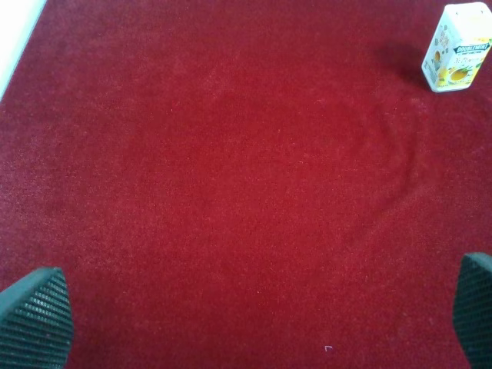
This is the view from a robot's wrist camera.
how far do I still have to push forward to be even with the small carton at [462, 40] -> approximately 13.7 in
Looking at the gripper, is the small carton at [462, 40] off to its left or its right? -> right
